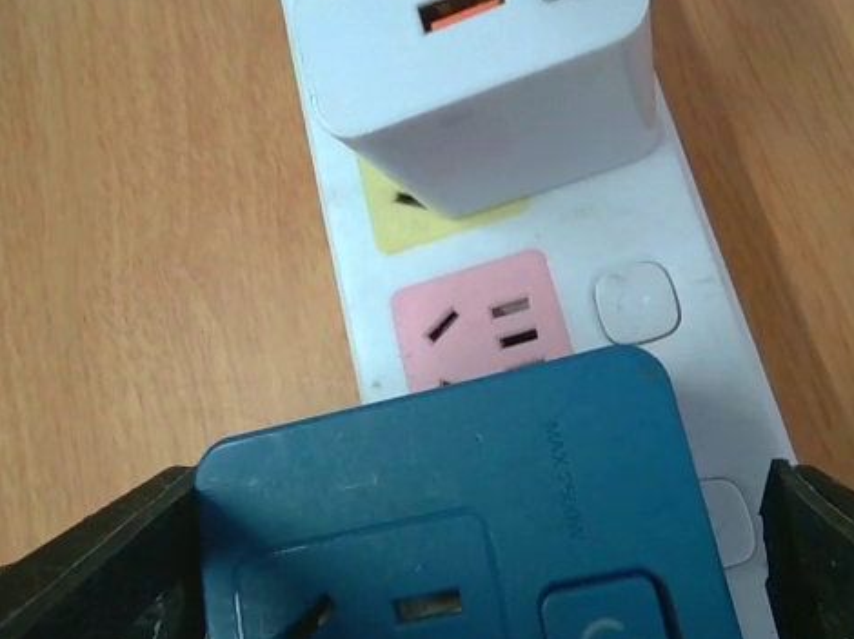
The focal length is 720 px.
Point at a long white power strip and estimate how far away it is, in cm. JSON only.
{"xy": [609, 256], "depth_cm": 14.1}
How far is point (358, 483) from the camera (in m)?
0.082
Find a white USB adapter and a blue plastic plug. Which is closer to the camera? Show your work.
White USB adapter: pixel (476, 55), depth ~ 9.9 cm
Blue plastic plug: pixel (500, 532), depth ~ 7.7 cm
Comparison: 7.7 < 9.9
Answer: blue plastic plug
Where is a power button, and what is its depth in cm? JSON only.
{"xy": [605, 627], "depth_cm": 7.1}
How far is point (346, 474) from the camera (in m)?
0.082
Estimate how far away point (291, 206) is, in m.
0.194
